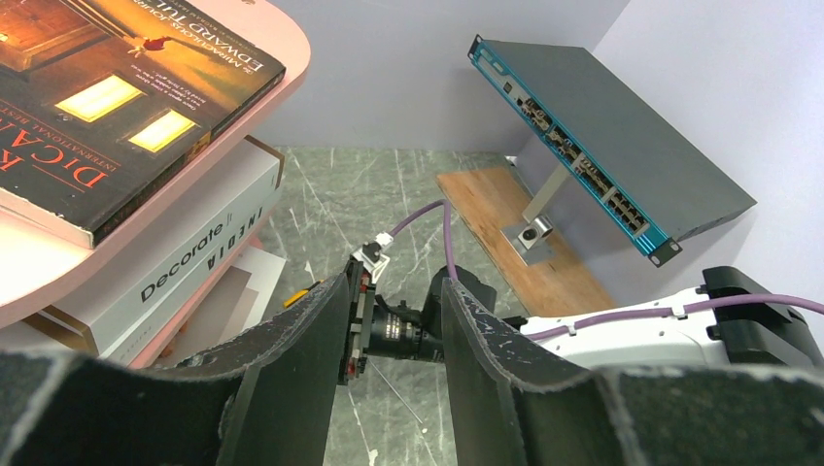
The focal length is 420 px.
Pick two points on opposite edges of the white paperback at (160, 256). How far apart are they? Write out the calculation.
Actual size ≈ 21.7 cm
Opposite edges: (61, 340), (281, 157)
Size in pixels = √((281 - 61)² + (340 - 157)²) = 286 px
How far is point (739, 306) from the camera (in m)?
0.356
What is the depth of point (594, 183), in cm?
59.2
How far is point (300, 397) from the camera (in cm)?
8.4
